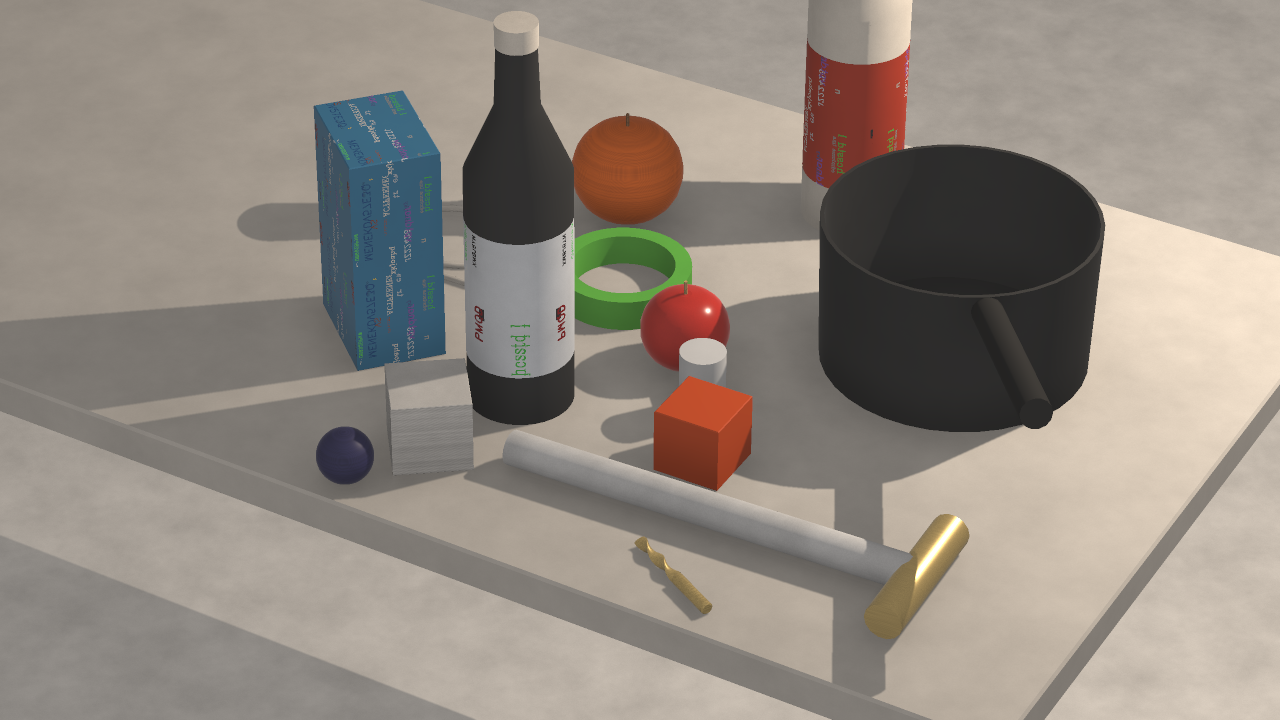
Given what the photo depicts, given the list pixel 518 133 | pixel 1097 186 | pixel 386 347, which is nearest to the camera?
pixel 518 133

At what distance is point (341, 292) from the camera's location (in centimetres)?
267.7

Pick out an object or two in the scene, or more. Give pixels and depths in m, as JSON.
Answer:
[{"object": "pot", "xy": [958, 249], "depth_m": 2.762}, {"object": "hammer", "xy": [760, 526], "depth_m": 2.495}]

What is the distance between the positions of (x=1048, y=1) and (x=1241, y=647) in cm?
119.0

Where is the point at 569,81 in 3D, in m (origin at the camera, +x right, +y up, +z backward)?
(-0.057, 0.223, -3.013)

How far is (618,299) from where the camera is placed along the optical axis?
8.895ft

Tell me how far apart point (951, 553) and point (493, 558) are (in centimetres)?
30.4

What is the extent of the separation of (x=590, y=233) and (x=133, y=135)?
0.40m

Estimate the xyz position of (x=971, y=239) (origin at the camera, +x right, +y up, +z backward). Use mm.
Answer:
(243, 88, -2755)

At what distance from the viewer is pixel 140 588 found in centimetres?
344.8

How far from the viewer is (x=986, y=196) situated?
2.73m

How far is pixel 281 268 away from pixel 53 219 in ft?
0.62

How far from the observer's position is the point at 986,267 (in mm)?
2765

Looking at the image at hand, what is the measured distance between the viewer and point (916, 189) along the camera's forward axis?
8.958 ft

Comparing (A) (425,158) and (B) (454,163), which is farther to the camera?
(B) (454,163)

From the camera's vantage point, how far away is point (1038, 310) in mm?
2574

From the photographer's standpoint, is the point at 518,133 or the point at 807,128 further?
the point at 807,128

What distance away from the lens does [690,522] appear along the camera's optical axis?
2.52 meters
